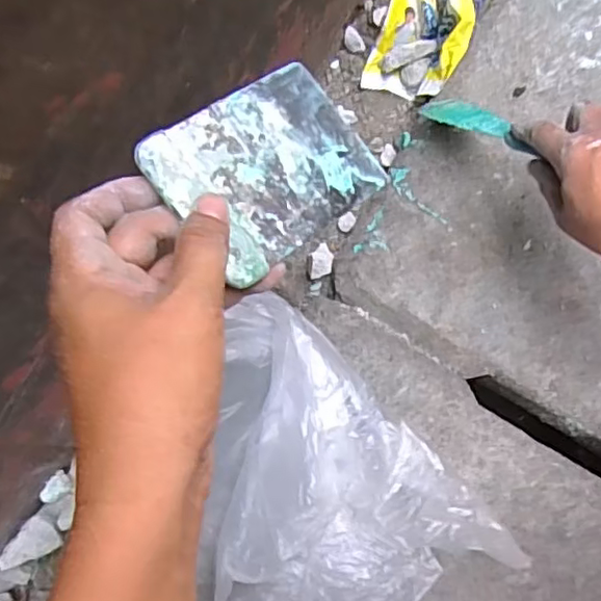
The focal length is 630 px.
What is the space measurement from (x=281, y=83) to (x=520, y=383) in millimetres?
384

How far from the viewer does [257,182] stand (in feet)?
0.989

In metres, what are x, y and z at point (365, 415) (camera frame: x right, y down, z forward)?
(0.052, 0.092, 0.510)

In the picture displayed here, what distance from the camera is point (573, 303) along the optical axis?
1.924 feet

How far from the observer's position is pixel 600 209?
1.321 feet

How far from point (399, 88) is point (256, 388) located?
0.372 m

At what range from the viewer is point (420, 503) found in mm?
472

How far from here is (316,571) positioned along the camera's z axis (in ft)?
1.704

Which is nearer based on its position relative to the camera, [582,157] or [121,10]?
[121,10]

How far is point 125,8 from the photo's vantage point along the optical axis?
274 millimetres

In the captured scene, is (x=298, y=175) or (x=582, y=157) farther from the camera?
(x=582, y=157)

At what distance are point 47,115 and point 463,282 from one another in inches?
16.54

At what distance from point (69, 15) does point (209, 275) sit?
0.372 ft

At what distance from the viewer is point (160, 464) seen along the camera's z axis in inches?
8.44

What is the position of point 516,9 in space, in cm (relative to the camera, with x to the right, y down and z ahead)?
(21.8, -29.3, 64.0)

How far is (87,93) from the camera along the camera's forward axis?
0.945 ft

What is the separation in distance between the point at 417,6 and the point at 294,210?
0.486 metres

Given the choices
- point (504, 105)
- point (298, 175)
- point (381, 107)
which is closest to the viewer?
point (298, 175)

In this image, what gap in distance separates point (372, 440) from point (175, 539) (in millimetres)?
294

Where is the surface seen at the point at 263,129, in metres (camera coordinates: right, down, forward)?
(-0.018, -0.084, 0.310)

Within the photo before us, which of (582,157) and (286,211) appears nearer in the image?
(286,211)

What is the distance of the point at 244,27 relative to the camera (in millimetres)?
417

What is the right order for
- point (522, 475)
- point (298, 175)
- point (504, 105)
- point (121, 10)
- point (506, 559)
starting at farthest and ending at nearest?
1. point (504, 105)
2. point (522, 475)
3. point (506, 559)
4. point (298, 175)
5. point (121, 10)
